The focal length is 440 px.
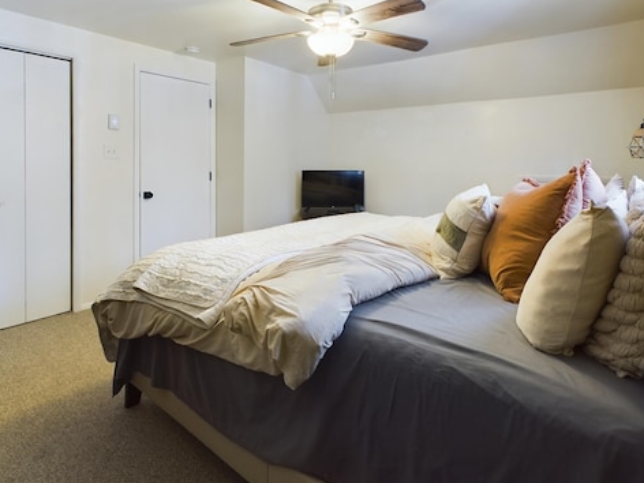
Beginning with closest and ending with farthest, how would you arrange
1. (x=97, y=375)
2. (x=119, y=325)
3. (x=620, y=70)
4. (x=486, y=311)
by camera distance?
(x=486, y=311)
(x=119, y=325)
(x=97, y=375)
(x=620, y=70)

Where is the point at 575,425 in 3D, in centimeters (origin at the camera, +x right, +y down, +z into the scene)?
(52, 37, 91)

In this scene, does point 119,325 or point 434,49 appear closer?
point 119,325

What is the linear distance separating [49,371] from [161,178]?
6.49ft

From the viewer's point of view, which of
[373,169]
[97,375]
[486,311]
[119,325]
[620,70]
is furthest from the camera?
[373,169]

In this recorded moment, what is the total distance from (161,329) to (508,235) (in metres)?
1.41

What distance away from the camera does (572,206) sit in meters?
1.60

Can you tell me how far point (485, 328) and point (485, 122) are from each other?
3374mm

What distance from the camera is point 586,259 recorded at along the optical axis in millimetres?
1050

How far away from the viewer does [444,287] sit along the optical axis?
1.72m

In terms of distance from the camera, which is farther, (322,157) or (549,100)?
(322,157)

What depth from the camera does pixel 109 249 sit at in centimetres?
378

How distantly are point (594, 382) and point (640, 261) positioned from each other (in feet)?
0.96

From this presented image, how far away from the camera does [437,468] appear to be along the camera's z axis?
1089mm

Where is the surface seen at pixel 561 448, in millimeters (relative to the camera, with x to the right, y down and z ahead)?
(491, 423, 912)

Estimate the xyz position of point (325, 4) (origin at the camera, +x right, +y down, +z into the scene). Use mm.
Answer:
(20, -1379, 2536)

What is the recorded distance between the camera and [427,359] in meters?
1.15

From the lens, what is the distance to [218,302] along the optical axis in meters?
1.61

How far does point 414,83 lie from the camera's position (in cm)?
437

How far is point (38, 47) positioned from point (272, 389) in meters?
3.21

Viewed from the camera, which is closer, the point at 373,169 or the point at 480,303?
the point at 480,303

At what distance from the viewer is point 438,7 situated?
288 cm

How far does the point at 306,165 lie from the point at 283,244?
3.06 m
